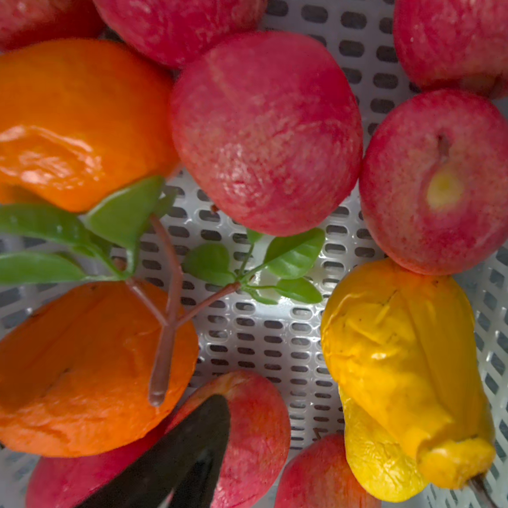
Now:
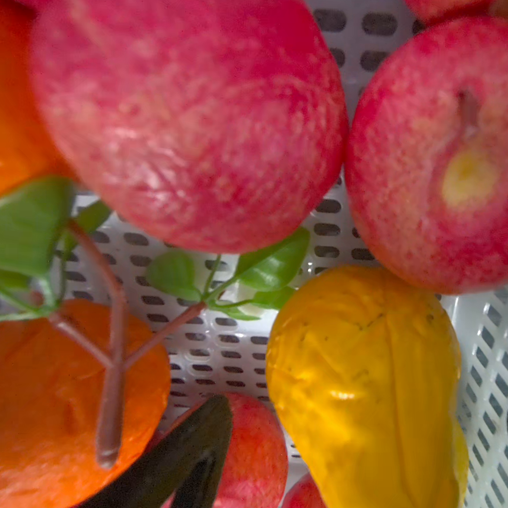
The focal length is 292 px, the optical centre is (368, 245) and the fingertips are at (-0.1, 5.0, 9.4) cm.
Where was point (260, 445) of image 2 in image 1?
[271, 410]
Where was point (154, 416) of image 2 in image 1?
[185, 378]
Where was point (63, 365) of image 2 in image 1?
[128, 323]
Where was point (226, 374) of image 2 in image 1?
[238, 355]
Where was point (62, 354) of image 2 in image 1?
[127, 314]
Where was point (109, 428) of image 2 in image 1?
[160, 374]
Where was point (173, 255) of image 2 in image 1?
[211, 246]
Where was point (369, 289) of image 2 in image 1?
[383, 274]
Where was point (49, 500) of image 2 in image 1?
[107, 432]
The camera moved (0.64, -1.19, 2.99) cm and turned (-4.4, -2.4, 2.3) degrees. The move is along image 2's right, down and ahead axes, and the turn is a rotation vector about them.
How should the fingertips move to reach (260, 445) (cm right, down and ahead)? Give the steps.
Same point in image 1: (271, 410)
Lens distortion: small
With the camera's turn undone = (271, 410) rotated by (4.4, 2.4, -2.3) degrees = (294, 383)
Shift in y = 383 − 445 = -62 px
Pixels from centre = 383 − 245 = 138 px
Depth = (focal length × move down − pixels from centre × move ahead) / shift = (292 × (-1.19) − 138 × 2.99) / (-62) = (-347.48 − 412.62) / (-62) = -760.1 / (-62) = 12.3 cm
Right of the camera ≈ -4.6 cm
Down from the camera ≈ 7.9 cm
From the fingertips = (right, down, depth) − fingertips = (-4.6, 7.9, 12.3) − (-0.1, 5.0, 9.4) = (-4.5, 2.9, 2.9) cm
Would the fingertips close on that exact spot? no
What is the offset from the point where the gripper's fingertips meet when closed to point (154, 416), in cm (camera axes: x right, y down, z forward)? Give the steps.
Same point in image 1: (185, 378)
Lens distortion: small
With the camera's turn undone = (185, 378) rotated by (4.4, 2.4, -2.3) degrees = (212, 356)
Shift in y = 356 − 416 = -60 px
Pixels from centre = 356 − 245 = 111 px
Depth = (focal length × move down − pixels from centre × move ahead) / shift = (292 × (-1.19) − 111 × 2.99) / (-60) = (-347.48 − 331.89) / (-60) = -679.37 / (-60) = 11.3 cm
Right of the camera ≈ -8.3 cm
Down from the camera ≈ 6.2 cm
From the fingertips = (right, down, depth) − fingertips = (-8.3, 6.2, 11.3) − (-0.1, 5.0, 9.4) = (-8.2, 1.2, 1.9) cm
Would the fingertips close on that exact spot? no
